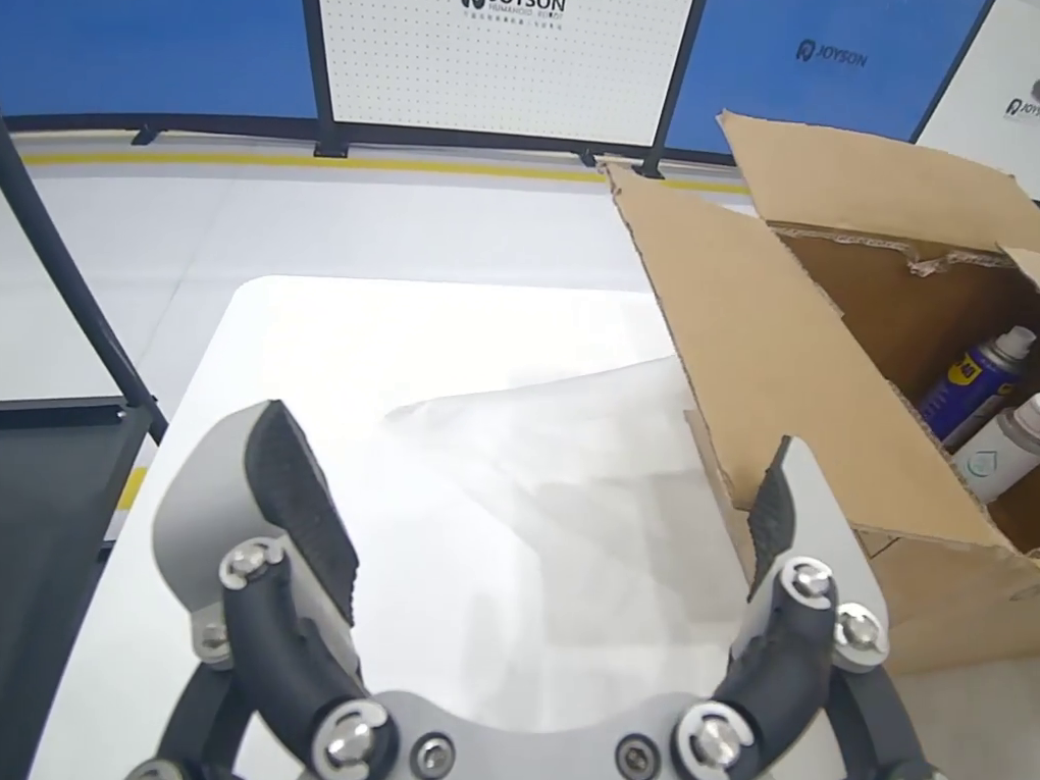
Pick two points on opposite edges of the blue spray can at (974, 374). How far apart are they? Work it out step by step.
True size ≈ 3.9 cm
Edge pixels: (960, 359), (996, 397)
Size in the image = √((996 - 960)² + (397 - 359)²) = 52 px
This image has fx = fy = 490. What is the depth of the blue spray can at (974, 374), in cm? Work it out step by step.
Distance from the camera = focal length · true size / size in the image = 490 · 3.9 / 52 = 36.8 cm
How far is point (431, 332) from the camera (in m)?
0.443
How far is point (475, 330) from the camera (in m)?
0.452
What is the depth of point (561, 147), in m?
2.347
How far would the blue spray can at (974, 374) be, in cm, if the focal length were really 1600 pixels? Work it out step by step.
Distance from the camera = focal length · true size / size in the image = 1600 · 3.9 / 52 = 120.0 cm
